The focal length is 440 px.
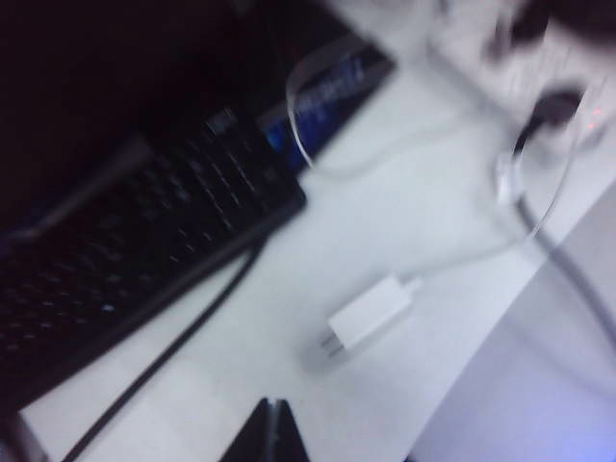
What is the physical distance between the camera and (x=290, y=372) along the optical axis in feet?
1.298

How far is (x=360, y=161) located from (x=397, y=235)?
92 millimetres

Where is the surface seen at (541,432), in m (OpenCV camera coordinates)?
(0.200, 0.179, 0.391)

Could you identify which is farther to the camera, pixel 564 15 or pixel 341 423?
pixel 564 15

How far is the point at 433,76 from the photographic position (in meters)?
0.479

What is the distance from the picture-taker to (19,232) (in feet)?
1.630

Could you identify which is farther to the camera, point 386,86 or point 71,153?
point 386,86

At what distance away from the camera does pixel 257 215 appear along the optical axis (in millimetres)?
419

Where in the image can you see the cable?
(493,252)

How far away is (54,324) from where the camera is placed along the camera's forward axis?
16.56 inches

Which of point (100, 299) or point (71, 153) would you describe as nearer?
point (71, 153)

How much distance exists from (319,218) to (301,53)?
0.666 feet

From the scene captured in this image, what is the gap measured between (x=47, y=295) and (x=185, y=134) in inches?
8.29

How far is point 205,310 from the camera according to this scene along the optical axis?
1.383 feet

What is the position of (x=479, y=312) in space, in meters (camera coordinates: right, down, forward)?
(0.145, 0.071, 0.388)

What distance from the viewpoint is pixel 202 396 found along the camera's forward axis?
0.401 meters

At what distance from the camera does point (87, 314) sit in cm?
41.8

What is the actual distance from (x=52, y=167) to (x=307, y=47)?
1.005 feet
